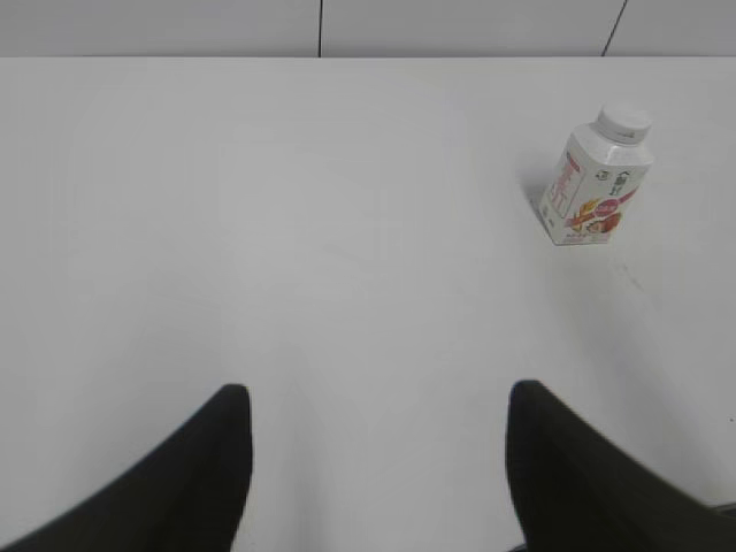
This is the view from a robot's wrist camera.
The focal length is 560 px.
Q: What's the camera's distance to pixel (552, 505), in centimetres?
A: 9.0 centimeters.
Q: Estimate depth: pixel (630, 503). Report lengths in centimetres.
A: That's 7.4 centimeters.
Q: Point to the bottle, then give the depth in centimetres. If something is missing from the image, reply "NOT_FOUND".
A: (592, 191), 46.2 centimeters
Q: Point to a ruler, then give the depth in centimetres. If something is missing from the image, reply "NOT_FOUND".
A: NOT_FOUND
